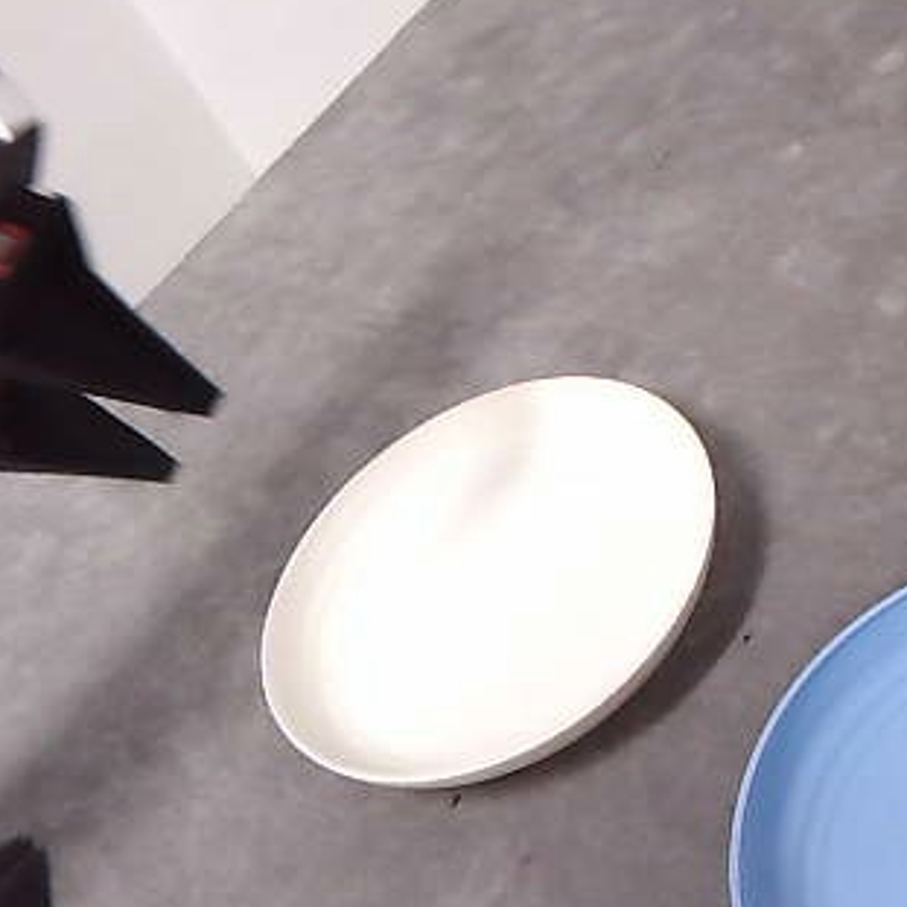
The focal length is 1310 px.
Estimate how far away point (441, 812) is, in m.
0.482
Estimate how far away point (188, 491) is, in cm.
69.2
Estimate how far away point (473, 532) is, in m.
0.563
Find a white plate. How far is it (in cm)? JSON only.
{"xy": [497, 578], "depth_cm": 53.9}
